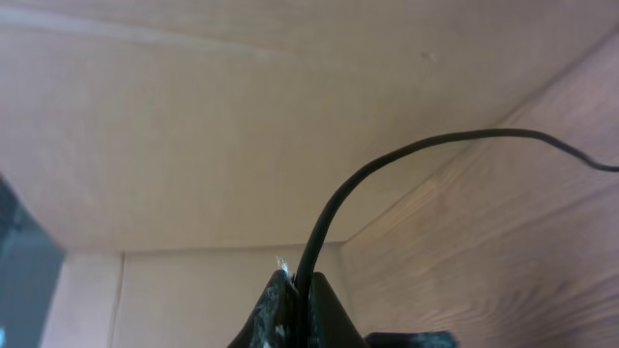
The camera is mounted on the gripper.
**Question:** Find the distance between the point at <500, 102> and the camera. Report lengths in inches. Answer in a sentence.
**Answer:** The point at <500, 102> lies at roughly 19.3 in from the camera.

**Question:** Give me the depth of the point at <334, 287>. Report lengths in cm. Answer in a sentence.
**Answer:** From where the picture was taken, the point at <334, 287> is about 102.0 cm away.

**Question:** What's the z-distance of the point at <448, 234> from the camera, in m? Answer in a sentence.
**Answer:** Along the camera's viewing axis, the point at <448, 234> is 0.634 m out.

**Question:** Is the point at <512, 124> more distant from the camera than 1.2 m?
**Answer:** No

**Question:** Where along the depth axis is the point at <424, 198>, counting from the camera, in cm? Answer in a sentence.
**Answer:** The point at <424, 198> sits 70.1 cm from the camera.

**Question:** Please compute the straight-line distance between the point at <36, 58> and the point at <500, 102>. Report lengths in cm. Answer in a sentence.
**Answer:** A string stretched from the point at <36, 58> to the point at <500, 102> would measure 59.4 cm.

